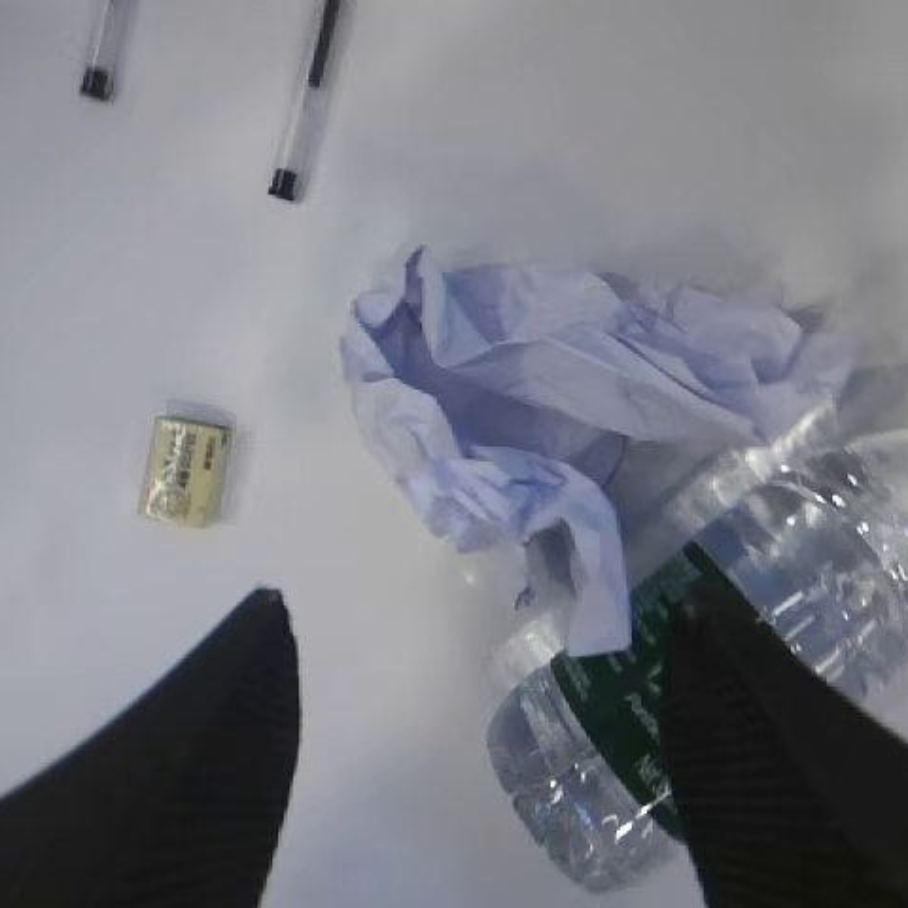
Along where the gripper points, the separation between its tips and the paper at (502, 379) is 0.133 meters.
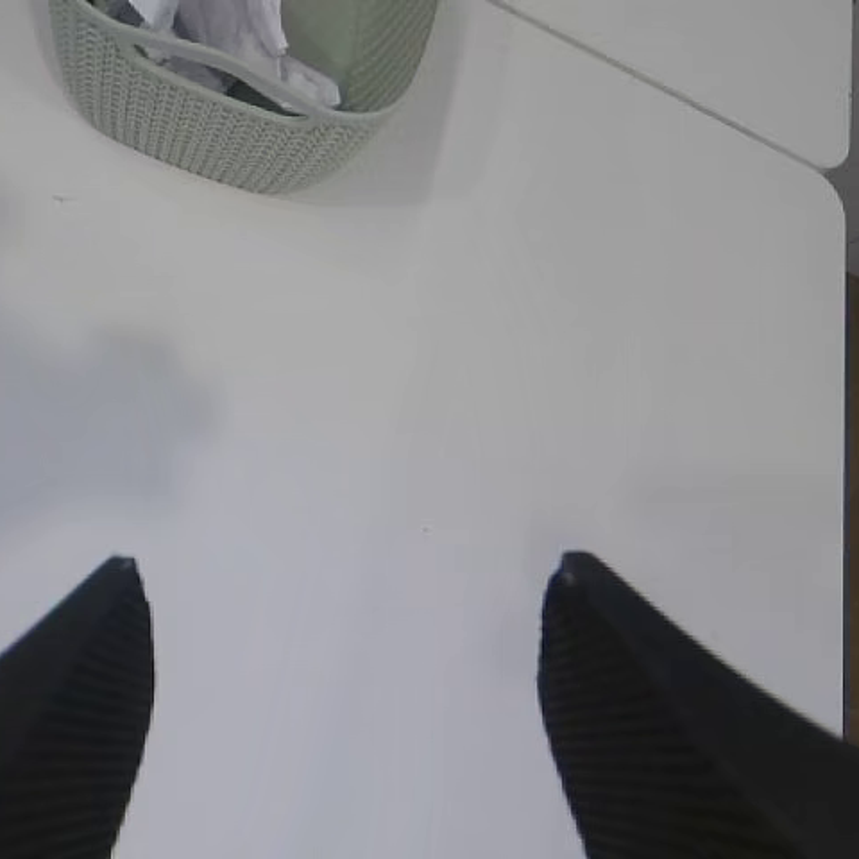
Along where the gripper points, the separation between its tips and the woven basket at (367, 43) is 0.387 meters.
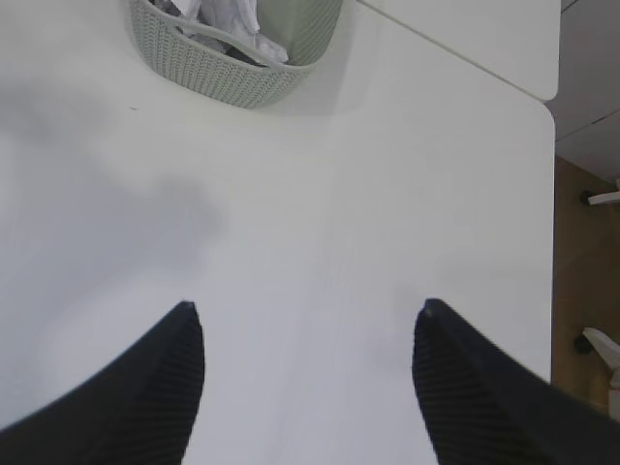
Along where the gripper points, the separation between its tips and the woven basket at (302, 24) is 0.391 meters.
